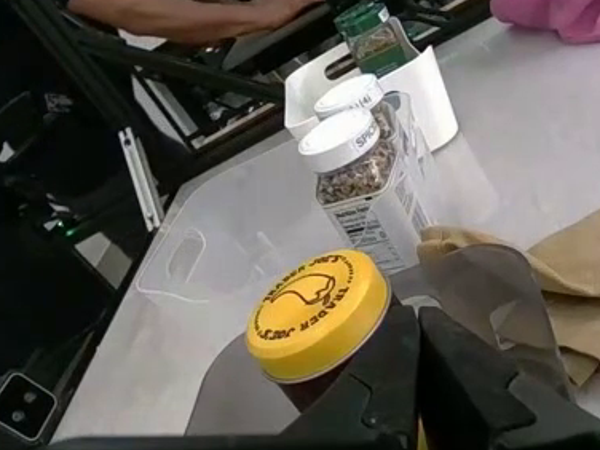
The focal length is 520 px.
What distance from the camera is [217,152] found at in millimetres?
788

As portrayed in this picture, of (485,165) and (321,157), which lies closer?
(321,157)

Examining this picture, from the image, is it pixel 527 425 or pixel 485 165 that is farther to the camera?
pixel 485 165

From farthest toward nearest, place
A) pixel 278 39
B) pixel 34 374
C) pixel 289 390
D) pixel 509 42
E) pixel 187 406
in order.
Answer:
pixel 278 39 → pixel 509 42 → pixel 34 374 → pixel 187 406 → pixel 289 390

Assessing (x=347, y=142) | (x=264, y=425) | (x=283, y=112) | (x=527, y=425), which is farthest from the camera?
(x=283, y=112)

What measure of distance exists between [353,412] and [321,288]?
10.3 cm

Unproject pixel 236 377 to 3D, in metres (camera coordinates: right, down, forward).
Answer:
(-0.025, 0.064, 0.219)

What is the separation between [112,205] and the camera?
0.855 metres

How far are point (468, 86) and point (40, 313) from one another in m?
2.444

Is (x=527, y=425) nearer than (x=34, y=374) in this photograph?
Yes

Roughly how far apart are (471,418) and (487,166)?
343mm

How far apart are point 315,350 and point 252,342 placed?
0.080 feet

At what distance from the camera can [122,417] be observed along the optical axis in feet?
1.291

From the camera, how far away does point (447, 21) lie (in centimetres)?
67.3

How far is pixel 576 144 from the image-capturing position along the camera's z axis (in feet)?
1.107

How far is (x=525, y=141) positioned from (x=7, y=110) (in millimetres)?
706

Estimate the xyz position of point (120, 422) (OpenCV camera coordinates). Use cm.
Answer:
(-12.8, 14.3, 38.9)

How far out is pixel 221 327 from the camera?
1.361ft

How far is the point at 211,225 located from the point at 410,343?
534 millimetres

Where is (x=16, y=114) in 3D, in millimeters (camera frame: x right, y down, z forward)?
(-394, -155, 788)

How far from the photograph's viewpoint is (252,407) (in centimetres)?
21.6

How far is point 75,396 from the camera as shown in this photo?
0.460 meters

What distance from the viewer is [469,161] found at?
15.70 inches
